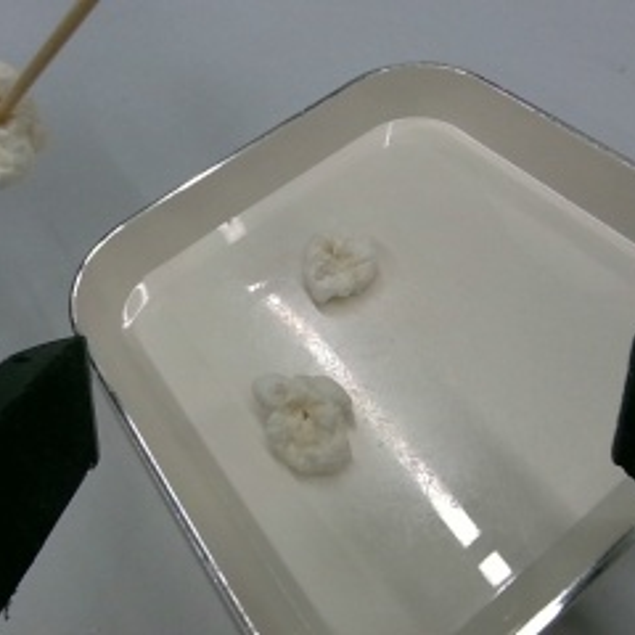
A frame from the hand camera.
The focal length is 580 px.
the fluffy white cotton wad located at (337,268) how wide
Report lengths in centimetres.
Probably around 2.0 centimetres.
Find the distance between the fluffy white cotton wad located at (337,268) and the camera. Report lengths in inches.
Estimated at 6.4 inches.
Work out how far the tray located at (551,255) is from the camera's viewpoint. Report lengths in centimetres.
It's about 16.6 centimetres away.
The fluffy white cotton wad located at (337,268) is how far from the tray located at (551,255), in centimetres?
About 6.2 centimetres apart.
